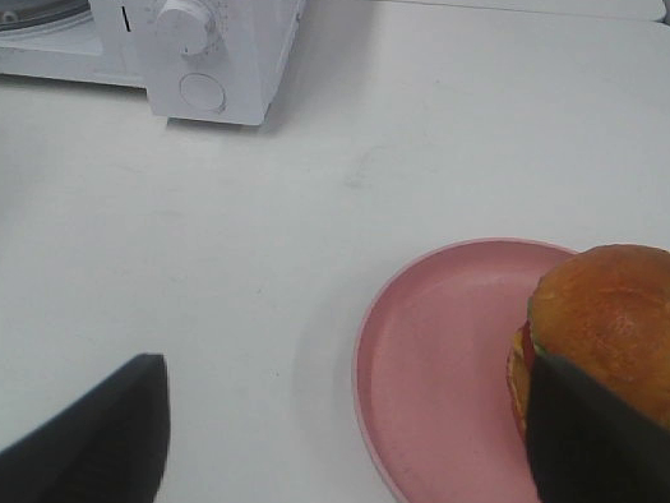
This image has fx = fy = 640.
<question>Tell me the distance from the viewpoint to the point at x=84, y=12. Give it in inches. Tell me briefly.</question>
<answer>Approximately 22.1 in.</answer>
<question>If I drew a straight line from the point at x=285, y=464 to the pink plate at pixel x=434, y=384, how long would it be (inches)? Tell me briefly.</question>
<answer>They're about 3.9 in apart.</answer>
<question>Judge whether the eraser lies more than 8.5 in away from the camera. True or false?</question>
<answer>There isn't an eraser in this view.</answer>
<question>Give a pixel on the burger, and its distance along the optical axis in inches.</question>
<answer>x=638, y=330, 10.7 in</answer>
